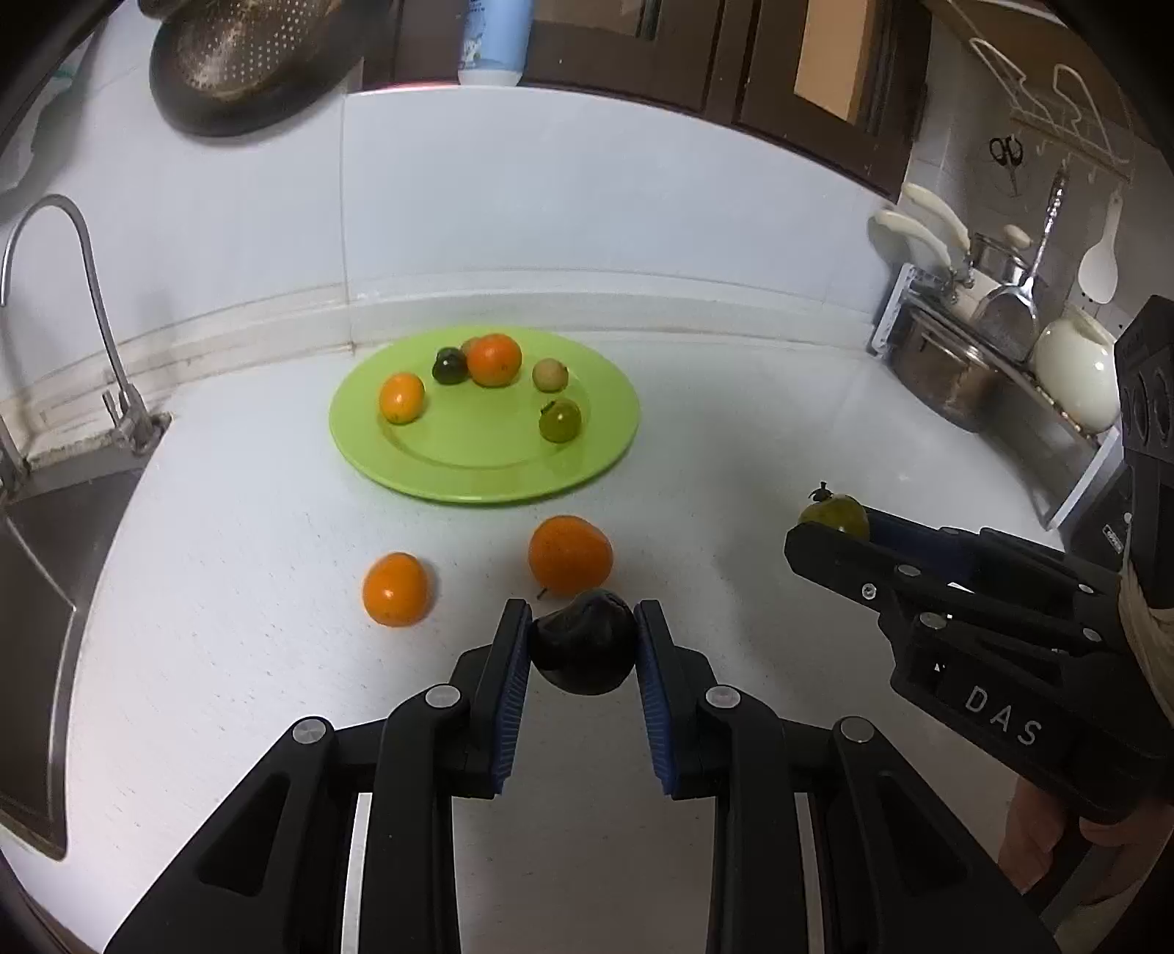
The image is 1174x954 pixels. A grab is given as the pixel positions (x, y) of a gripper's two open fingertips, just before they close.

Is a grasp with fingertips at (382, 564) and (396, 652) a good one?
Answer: Yes

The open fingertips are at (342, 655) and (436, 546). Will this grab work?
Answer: Yes

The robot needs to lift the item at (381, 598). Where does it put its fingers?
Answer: [[348, 621], [452, 586]]

